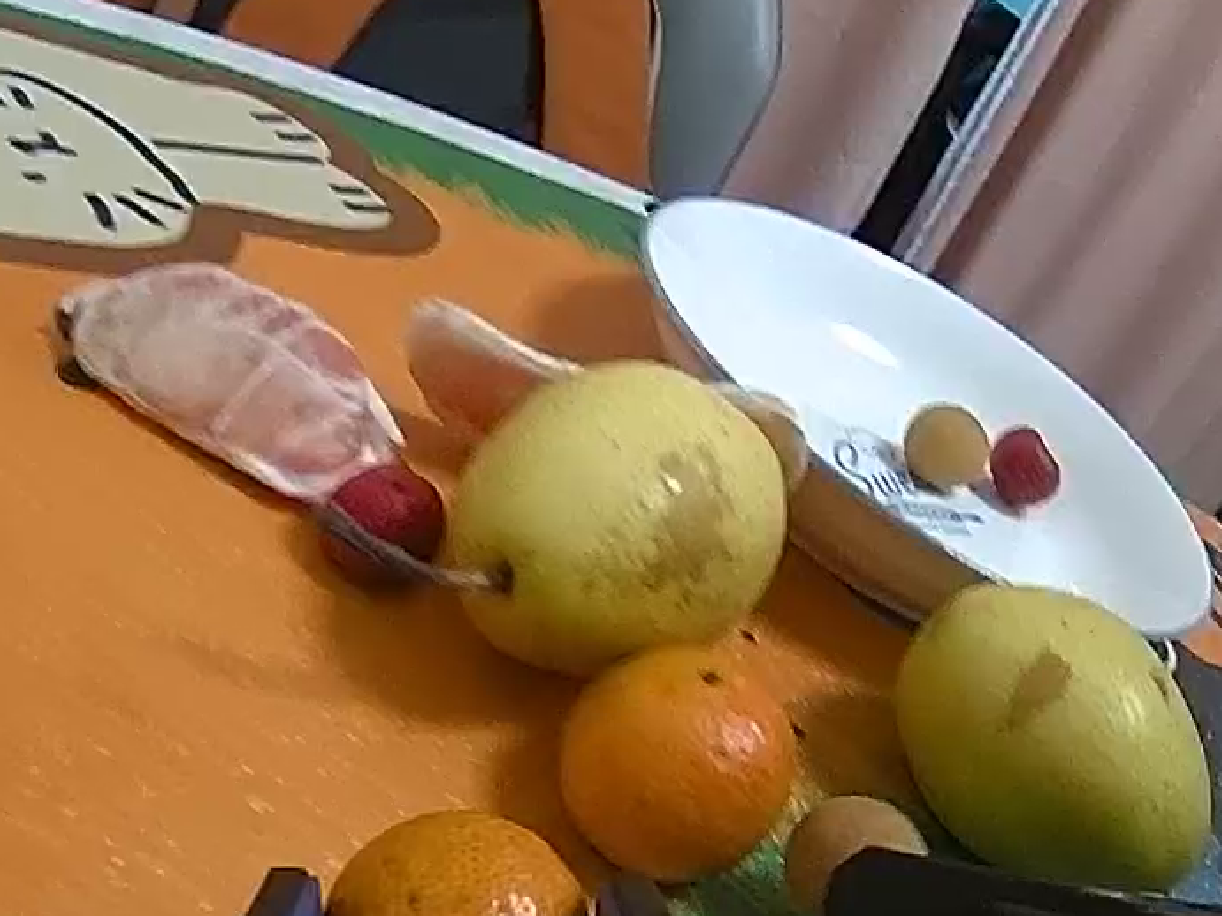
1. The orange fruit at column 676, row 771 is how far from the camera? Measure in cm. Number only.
22.0
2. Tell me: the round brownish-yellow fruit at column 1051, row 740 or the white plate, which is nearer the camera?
round brownish-yellow fruit
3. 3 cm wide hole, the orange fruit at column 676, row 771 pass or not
no
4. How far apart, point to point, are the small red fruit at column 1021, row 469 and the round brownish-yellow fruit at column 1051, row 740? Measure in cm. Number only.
18.7
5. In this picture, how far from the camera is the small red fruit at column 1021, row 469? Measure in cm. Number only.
40.6
